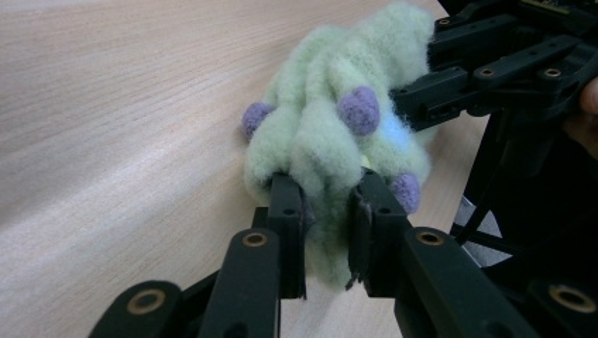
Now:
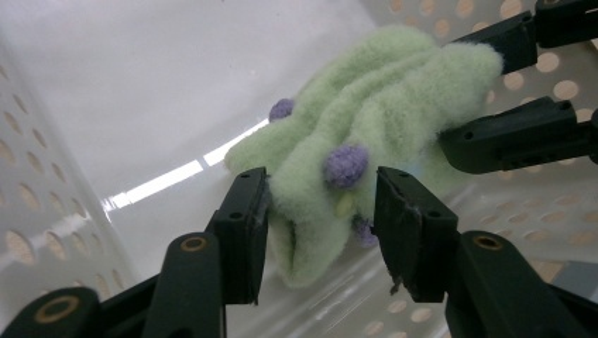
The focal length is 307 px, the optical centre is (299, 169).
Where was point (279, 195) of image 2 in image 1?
moved
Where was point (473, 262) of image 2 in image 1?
on the gripper
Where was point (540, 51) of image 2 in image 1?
moved
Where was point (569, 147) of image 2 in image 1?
moved
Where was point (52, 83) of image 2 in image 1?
out of view
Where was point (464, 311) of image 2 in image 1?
on the gripper
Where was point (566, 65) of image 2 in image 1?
moved
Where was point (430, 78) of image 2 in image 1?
moved
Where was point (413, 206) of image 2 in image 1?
on the gripper
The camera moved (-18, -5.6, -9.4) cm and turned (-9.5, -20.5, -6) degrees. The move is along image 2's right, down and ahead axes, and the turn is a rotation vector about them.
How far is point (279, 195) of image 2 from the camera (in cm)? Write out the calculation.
Same point in image 1: it moved, so can't triangulate
Depth ~ 9.3 cm
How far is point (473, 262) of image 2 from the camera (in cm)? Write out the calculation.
Same point in image 1: it moves with the camera, so can't triangulate
Depth ~ 5.7 cm
